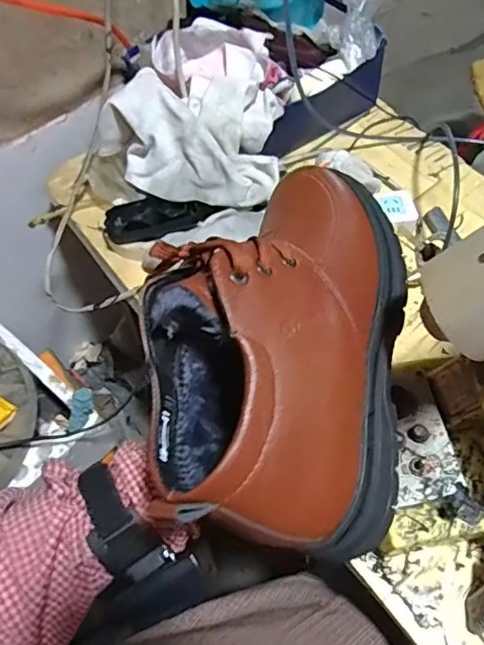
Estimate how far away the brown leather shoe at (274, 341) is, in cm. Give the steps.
Edges: (311, 165), (296, 551)
Actual size parallel to the image plane ≈ 24.3 cm
Apparent size = √((311 - 296)² + (551 - 165)²) = 386 px
Focal length ≈ 510 px
Depth = focal length · actual size / apparent size = 510 · 24.3 / 386 = 32.1 cm
